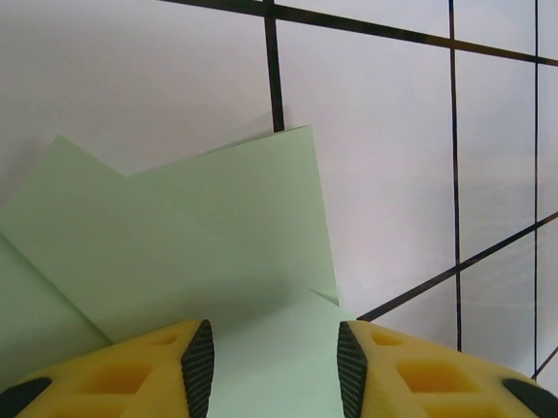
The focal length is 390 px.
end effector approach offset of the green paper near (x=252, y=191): 1 in
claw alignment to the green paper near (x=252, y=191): left by 0 in, then up by 1 in
